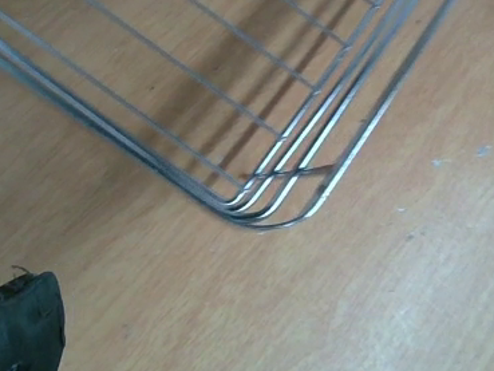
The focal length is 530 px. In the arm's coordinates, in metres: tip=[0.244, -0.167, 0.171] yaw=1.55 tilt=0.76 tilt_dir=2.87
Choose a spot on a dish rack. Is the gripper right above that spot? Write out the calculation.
Dish rack: pixel (248, 102)
Where the gripper would land: (219, 286)
Error right in the picture: about 0.010 m
Error up in the picture: about 0.091 m
Picture right, in the arm's axes = (cos(yaw), sin(yaw)) = (cos(1.55), sin(1.55)) = (0.021, 1.000)
Picture up, in the arm's axes = (-sin(yaw), cos(yaw)) = (-1.000, 0.021)
Move = error right * picture right + error up * picture up = 0.010 * (0.021, 1.000) + 0.091 * (-1.000, 0.021) = (-0.091, 0.012) m
New position = tip + move = (0.244, -0.167) + (-0.091, 0.012) = (0.153, -0.155) m
Distance to move = sqrt((-0.091)^2 + 0.012^2) = 0.092 m
Lined up (within 0.02 m)? 0.092 >= 0.02, so no
